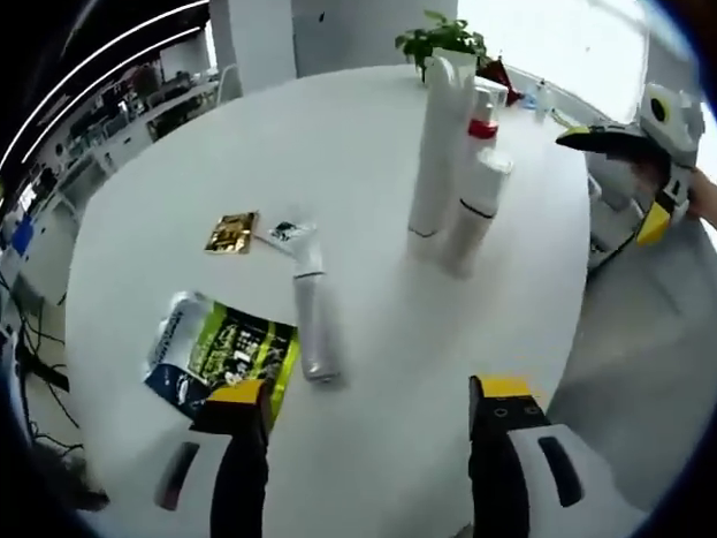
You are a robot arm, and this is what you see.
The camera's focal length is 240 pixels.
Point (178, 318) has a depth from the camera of 7.9 inches.
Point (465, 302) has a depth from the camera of 8.2 inches.
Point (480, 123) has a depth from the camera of 6.1 inches.
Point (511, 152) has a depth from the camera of 15.7 inches.
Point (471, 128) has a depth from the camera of 6.2 inches.
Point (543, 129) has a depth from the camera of 22.0 inches.
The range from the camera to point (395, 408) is 6.3 inches.
